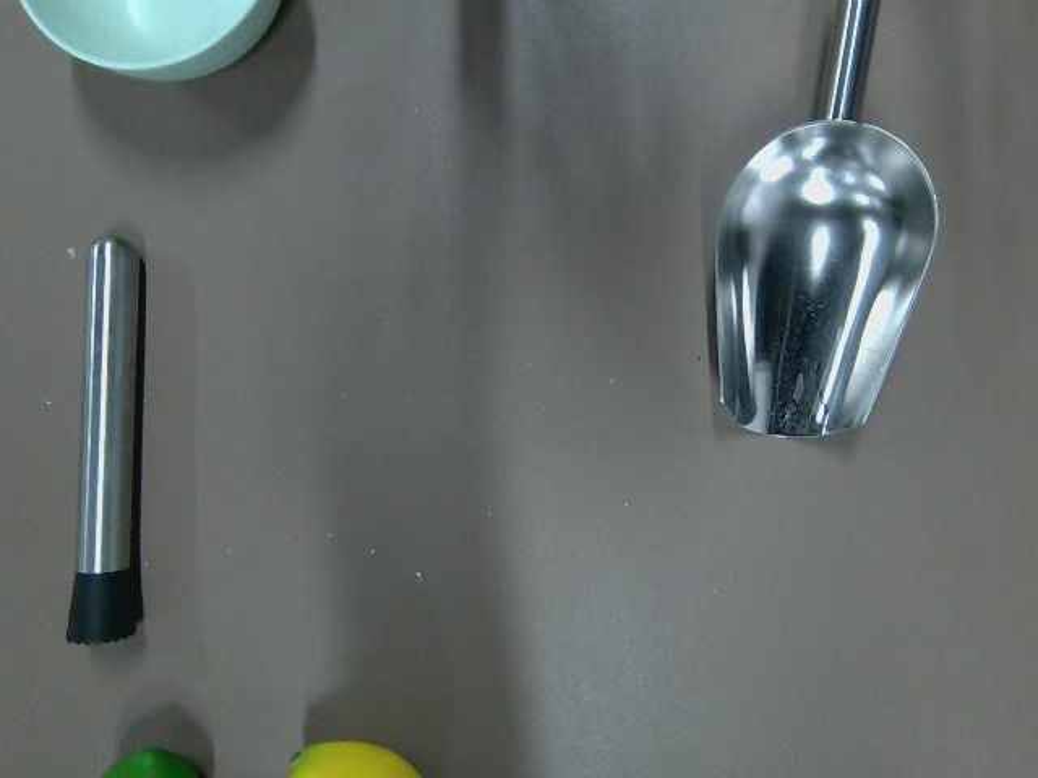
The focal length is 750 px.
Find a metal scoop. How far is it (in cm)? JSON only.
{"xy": [827, 239], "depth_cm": 34.6}
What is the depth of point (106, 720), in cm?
39.8
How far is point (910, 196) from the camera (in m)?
0.34
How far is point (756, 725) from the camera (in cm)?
37.4
